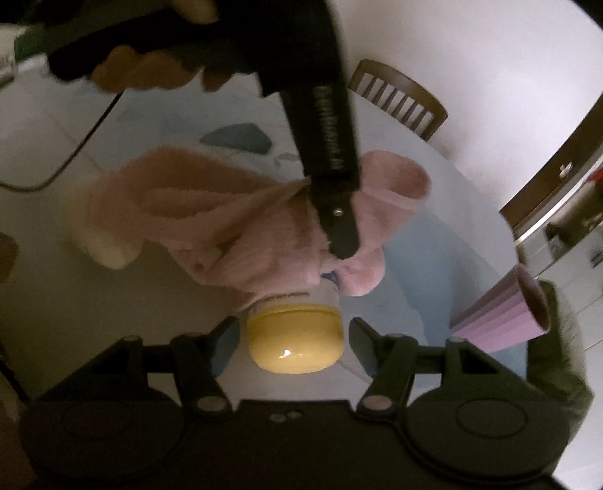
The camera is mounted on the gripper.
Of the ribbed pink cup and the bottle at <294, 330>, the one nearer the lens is the bottle.
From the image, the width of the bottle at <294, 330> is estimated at 46 millimeters.
